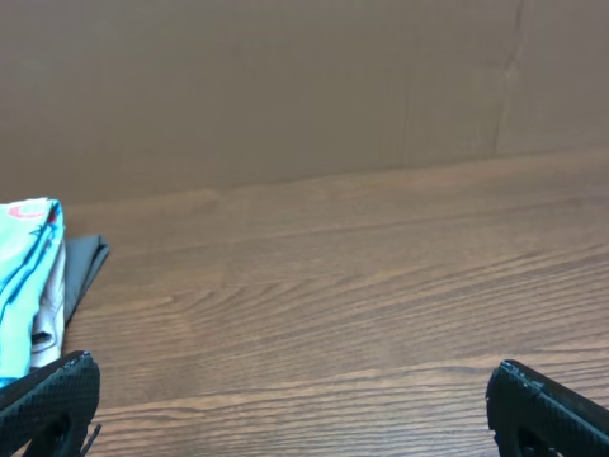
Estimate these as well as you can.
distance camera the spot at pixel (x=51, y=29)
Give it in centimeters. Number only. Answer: 47.7
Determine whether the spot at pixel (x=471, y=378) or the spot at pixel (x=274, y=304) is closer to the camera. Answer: spot at pixel (x=471, y=378)
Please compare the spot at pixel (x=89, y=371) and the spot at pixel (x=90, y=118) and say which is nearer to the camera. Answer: spot at pixel (x=89, y=371)
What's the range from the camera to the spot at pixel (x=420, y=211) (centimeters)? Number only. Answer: 51.0
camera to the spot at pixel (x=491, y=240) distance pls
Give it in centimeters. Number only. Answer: 44.6
